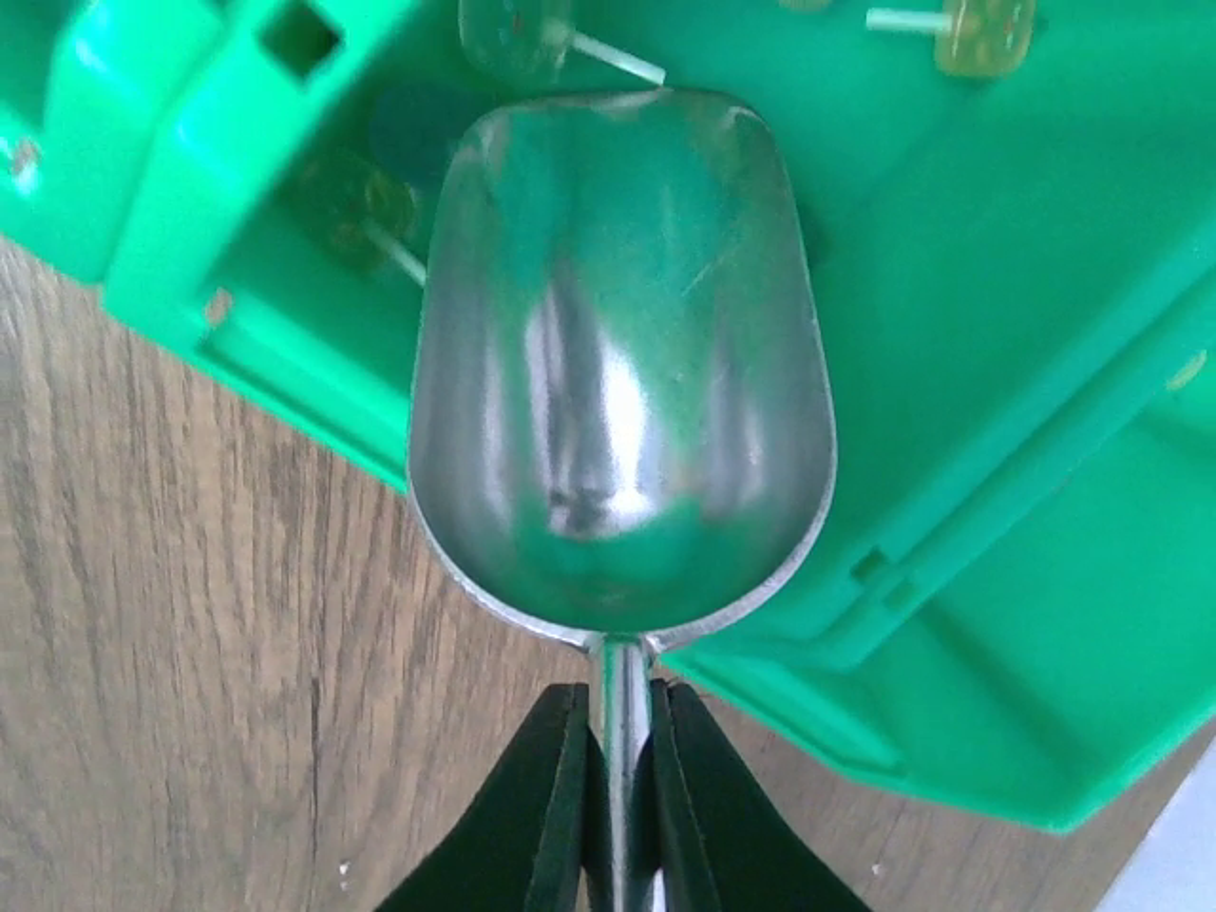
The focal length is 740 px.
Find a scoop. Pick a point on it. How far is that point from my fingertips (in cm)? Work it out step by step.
Where the fingertips would meet: pixel (616, 723), depth ≈ 9.5 cm
Scoop: pixel (622, 432), depth ≈ 9.1 cm
Ahead = object depth - fingertip depth = 9.1 - 9.5 = -0.4 cm
Right of the fingertips ≈ 0.1 cm
Down from the fingertips ≈ -3.7 cm
Total distance = sqrt(ahead^2 + right^2 + down^2) = sqrt((-0.4)^2 + 0.1^2 + (-3.7)^2) = 3.7 cm
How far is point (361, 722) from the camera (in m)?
0.218
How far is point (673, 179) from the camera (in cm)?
10.4
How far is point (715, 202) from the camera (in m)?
0.104
